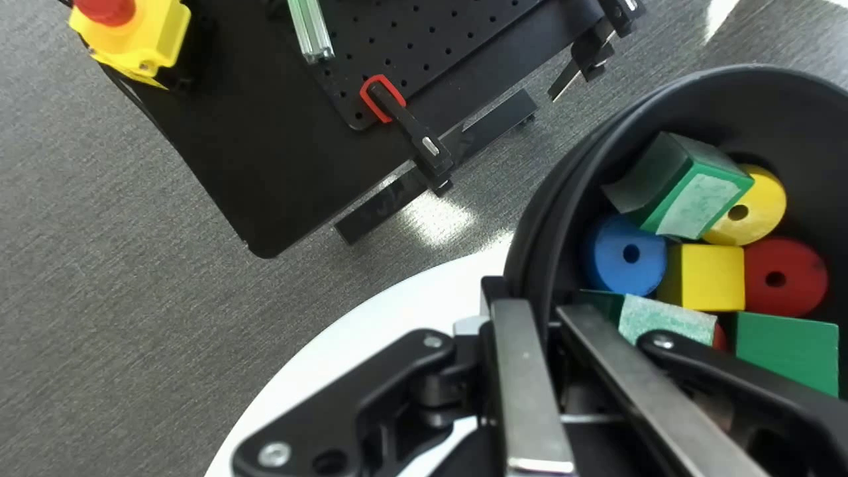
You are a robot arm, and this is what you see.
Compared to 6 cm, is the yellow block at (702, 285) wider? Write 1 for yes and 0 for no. 0
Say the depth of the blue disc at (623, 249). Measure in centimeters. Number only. 18.3
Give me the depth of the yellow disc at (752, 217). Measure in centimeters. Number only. 18.1
